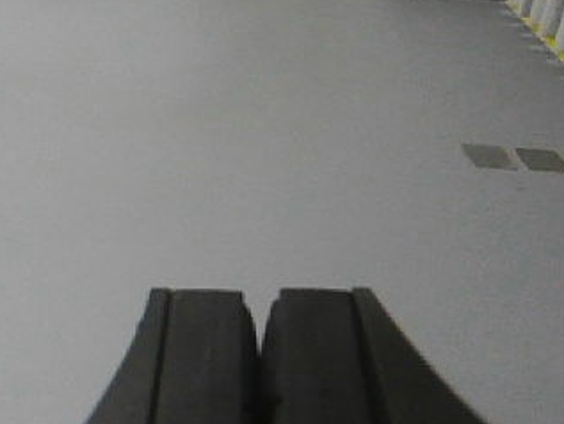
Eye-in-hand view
### How far from the camera would you say point <554, 225> is? Round it. Reply in plain English.
Depth: 2.0 meters.

### Estimate the depth separation of point <249, 61> relative to point <420, 271>. Round it. Reply in plain English.
Approximately 0.8 meters.

### Answer this for the image: point <314, 163> closer to the camera than point <435, 298>? (Y/N)
N

### Along the viewing direction, how far away is point <367, 54>? Round it. Reply in plain English.
That's 2.7 meters.

### Depth of point <221, 122> from the viewer? Round it. Reply in plain English.
About 2.2 meters from the camera.

### How far apart are point <314, 163> and point <367, 54> in real space, point to point? Round it. Reply in plain English.
0.8 meters or so.

